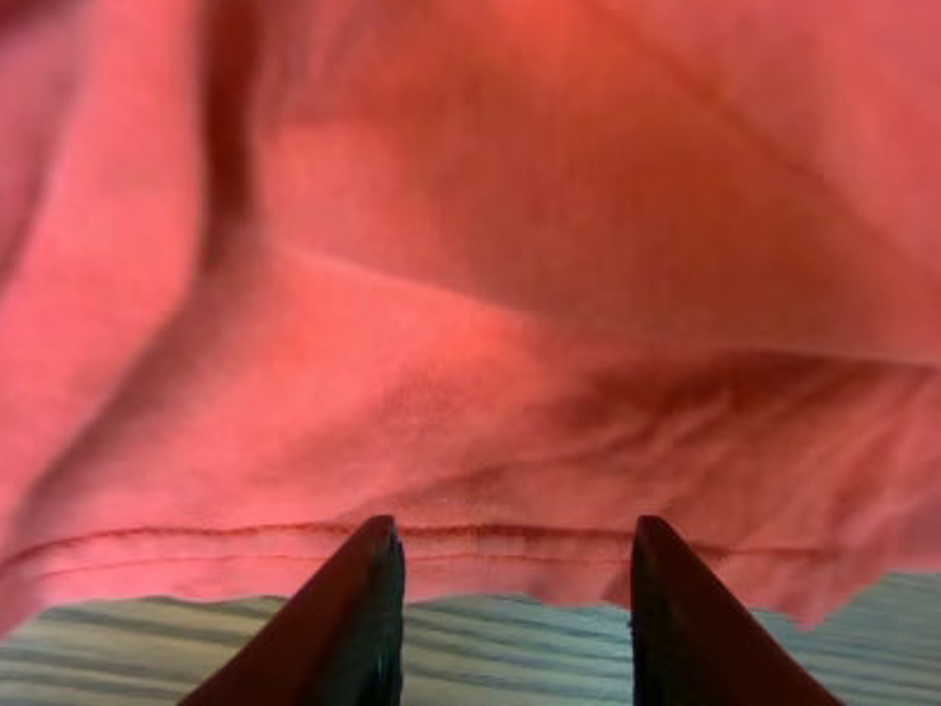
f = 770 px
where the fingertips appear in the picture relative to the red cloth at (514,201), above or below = below
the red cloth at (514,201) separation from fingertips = 62 millimetres
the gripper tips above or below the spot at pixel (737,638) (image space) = above
